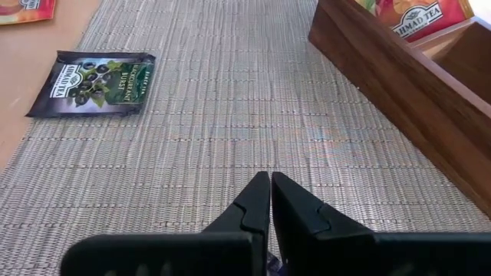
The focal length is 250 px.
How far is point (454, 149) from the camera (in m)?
0.151
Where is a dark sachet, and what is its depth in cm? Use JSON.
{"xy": [97, 83], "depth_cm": 18.8}
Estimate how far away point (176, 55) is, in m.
0.209
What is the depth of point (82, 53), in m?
0.205
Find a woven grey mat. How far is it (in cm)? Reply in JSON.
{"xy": [199, 115], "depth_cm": 17.8}
